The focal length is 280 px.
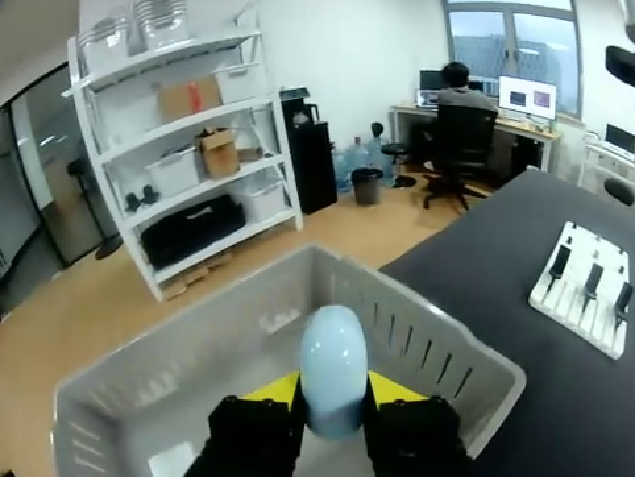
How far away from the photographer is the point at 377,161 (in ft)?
8.14

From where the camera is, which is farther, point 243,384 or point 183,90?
point 183,90

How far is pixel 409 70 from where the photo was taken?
8.211ft

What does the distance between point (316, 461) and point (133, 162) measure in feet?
6.52

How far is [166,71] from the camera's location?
142.0 cm

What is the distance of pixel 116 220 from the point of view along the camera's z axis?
1.27 meters

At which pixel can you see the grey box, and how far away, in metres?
[452,369], 0.177 metres

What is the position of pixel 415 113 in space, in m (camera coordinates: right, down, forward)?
(0.890, -1.189, 2.299)

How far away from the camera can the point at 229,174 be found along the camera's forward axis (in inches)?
61.37

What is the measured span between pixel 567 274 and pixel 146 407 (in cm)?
55.5

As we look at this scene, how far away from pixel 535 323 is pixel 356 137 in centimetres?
245.9

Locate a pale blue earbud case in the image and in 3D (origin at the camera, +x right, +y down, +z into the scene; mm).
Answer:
(332,369), at (5, 43, 83)

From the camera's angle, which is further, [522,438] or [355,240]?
[355,240]

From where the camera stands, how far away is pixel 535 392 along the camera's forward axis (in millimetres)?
166

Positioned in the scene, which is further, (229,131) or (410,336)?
(229,131)

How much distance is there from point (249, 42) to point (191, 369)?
2149mm

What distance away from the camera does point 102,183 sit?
3.764ft

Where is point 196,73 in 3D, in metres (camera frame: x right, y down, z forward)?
(-0.841, -1.170, 1.550)

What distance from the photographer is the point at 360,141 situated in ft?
8.03
